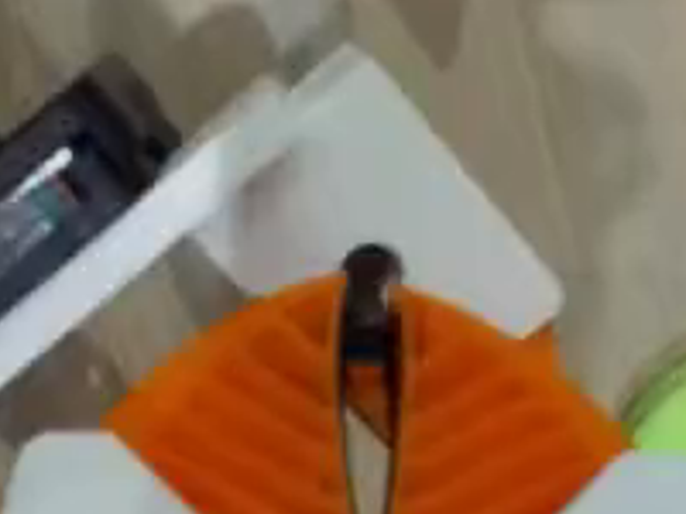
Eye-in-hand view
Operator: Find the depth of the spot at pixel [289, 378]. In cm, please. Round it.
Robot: Estimated at 17 cm.
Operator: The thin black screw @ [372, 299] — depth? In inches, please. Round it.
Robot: Around 7 in.
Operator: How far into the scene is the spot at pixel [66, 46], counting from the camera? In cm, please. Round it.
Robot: It's 37 cm away.
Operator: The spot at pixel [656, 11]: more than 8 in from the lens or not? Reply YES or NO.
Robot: YES.
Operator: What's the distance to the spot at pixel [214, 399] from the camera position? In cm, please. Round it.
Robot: It's 17 cm away.
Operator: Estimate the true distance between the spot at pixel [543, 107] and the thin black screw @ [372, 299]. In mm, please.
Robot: It's about 206 mm.
